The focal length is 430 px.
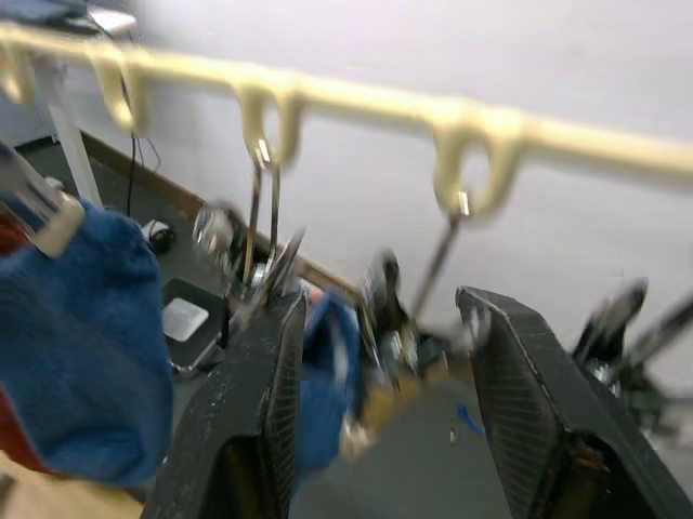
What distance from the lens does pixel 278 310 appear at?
8.7 cm

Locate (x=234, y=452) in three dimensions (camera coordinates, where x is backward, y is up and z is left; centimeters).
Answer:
(-6.0, -2.8, 1.6)

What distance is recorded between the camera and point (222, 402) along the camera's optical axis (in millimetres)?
64

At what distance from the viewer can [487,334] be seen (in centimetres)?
8.6

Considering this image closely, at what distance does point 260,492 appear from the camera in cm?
6.4

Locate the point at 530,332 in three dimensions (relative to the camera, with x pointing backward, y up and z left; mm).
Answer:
(-76, -14, -32)

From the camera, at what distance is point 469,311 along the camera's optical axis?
0.310 ft

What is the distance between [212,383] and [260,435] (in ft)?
0.045

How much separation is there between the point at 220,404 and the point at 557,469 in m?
0.052

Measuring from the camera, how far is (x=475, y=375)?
0.095 meters

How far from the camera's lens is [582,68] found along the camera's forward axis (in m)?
0.640

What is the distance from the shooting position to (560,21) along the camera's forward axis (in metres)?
0.628

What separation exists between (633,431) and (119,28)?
1137 millimetres

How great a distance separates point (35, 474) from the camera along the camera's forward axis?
24.8 cm

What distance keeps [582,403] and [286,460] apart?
48mm

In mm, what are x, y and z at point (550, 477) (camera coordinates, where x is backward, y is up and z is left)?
(-64, -34, -31)
